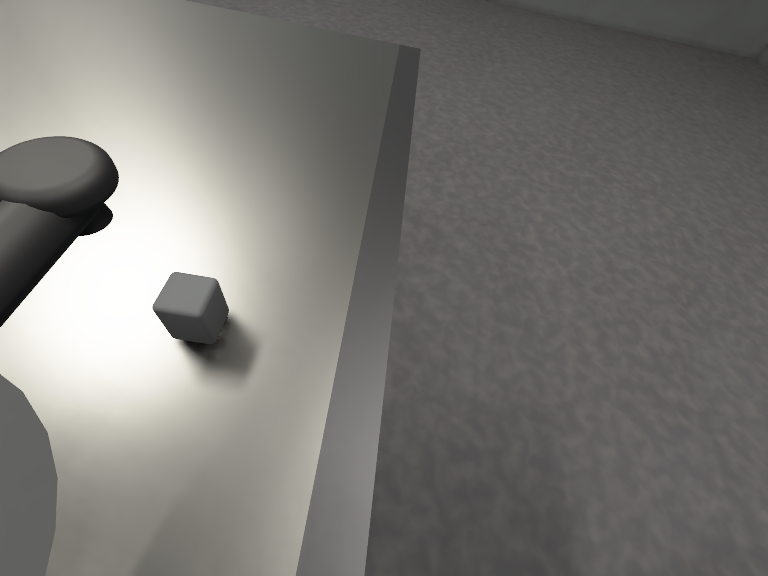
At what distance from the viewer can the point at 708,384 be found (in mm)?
1137

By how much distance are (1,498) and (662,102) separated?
10.776 ft

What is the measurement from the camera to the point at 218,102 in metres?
0.359

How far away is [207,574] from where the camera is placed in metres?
0.153

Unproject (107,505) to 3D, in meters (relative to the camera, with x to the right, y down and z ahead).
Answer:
(-0.125, 0.098, 0.162)

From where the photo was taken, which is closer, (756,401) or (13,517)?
(13,517)

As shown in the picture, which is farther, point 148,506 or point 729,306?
point 729,306

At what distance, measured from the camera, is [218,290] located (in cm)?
20.2

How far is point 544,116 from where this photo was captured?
80.24 inches

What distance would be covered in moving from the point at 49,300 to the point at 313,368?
16.3 centimetres

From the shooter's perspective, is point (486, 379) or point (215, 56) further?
point (486, 379)

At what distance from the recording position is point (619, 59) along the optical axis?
2761 millimetres

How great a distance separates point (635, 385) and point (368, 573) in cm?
92.2

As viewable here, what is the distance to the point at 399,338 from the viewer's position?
1.075m

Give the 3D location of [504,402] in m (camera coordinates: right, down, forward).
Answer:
(0.337, 0.320, 1.004)

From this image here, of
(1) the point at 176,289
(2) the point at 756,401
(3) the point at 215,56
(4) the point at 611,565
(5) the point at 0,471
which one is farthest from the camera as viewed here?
(2) the point at 756,401

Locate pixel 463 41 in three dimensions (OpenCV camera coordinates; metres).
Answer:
(0.558, -1.731, 2.523)

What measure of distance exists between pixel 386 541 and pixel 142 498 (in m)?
0.773

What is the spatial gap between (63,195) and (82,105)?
328mm

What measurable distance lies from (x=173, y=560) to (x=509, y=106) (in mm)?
2359

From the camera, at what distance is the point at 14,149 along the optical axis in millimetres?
101

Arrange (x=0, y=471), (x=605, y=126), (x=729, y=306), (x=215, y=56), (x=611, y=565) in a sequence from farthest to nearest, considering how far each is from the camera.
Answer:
(x=605, y=126), (x=729, y=306), (x=611, y=565), (x=215, y=56), (x=0, y=471)

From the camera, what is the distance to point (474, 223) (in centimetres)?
142.3
